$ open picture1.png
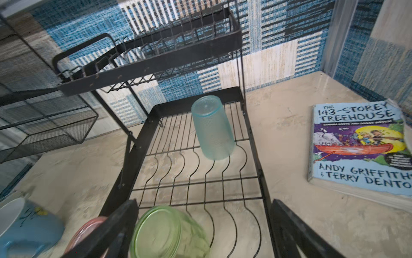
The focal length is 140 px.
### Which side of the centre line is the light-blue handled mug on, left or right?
Left.

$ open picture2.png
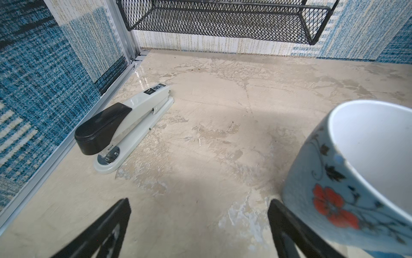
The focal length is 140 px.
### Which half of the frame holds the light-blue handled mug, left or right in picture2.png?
Right.

